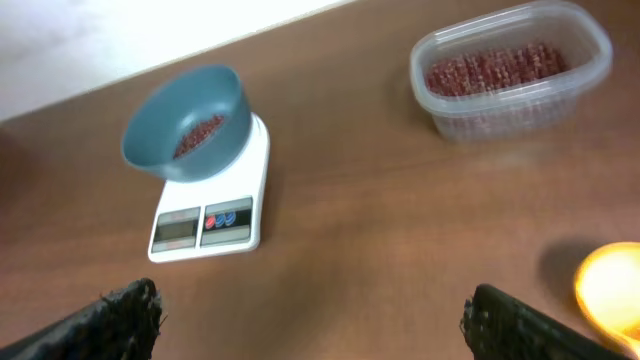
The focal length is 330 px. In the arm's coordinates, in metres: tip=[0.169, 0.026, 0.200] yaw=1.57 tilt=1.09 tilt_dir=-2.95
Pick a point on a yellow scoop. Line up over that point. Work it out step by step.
Yellow scoop: at (607, 276)
Spot straight below the gripper: below the image
Offset right in the image ~ 0.159 m
Offset up in the image ~ 0.059 m
Image right, in the arm's axes = (cos(yaw), sin(yaw)) = (cos(1.57), sin(1.57)) = (0.001, 1.000)
Image up, in the arm's axes = (-sin(yaw), cos(yaw)) = (-1.000, 0.001)
Move = offset right * image right + offset up * image up = 0.159 * (0.001, 1.000) + 0.059 * (-1.000, 0.001) = (-0.059, 0.159) m
Goal = tip + move = (0.169, 0.026) + (-0.059, 0.159) = (0.110, 0.185) m
Length of the move = sqrt((-0.059)**2 + 0.159**2) = 0.170 m
Lined up before the move (within 0.02 m)? 0.170 >= 0.02, so no
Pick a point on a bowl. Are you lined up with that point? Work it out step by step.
Bowl: at (203, 94)
Spot straight below the gripper: below the image
Offset right in the image ~ -0.224 m
Offset up in the image ~ 0.335 m
Image right, in the arm's axes = (cos(yaw), sin(yaw)) = (cos(1.57), sin(1.57)) = (0.001, 1.000)
Image up, in the arm's axes = (-sin(yaw), cos(yaw)) = (-1.000, 0.001)
Move = offset right * image right + offset up * image up = -0.224 * (0.001, 1.000) + 0.335 * (-1.000, 0.001) = (-0.335, -0.224) m
Goal = tip + move = (0.169, 0.026) + (-0.335, -0.224) = (-0.166, -0.198) m
Length of the move = sqrt((-0.335)**2 + (-0.224)**2) = 0.403 m
Lined up (within 0.02 m)? 0.403 >= 0.02, so no
